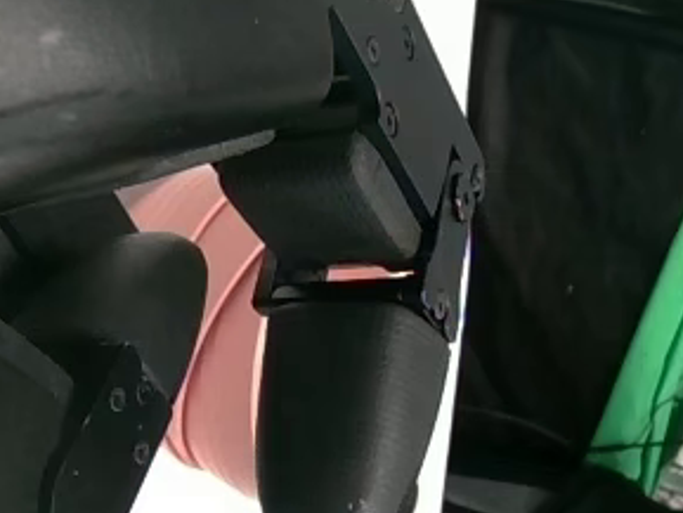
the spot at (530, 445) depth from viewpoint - 113.2 centimeters
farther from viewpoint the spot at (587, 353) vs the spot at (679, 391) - The spot at (679, 391)
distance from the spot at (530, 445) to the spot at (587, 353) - 15.3 centimeters
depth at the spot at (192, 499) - 46.7 centimeters
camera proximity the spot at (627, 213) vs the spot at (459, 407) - The spot at (627, 213)
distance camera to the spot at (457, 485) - 106.5 centimeters
